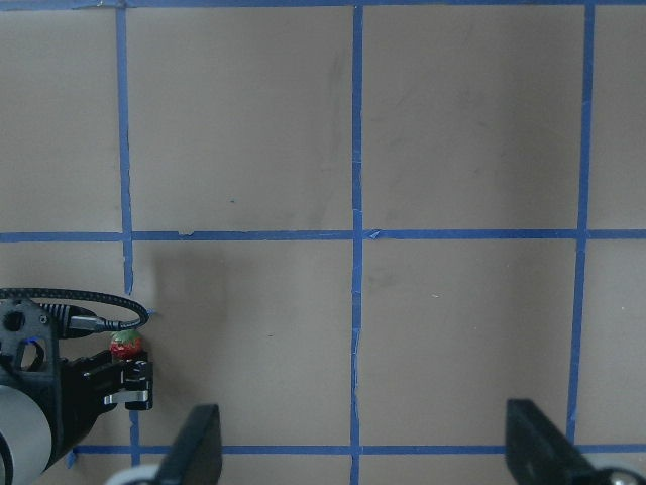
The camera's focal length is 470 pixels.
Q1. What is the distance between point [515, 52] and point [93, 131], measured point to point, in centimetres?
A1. 45 cm.

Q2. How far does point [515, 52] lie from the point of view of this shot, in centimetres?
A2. 48 cm.

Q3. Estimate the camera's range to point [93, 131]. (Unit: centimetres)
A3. 49 cm.

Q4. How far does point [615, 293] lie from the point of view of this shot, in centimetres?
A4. 50 cm.

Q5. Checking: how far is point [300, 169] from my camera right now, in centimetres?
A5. 49 cm.

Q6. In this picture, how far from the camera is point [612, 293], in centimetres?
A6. 50 cm.

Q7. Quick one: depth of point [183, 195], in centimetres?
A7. 49 cm.

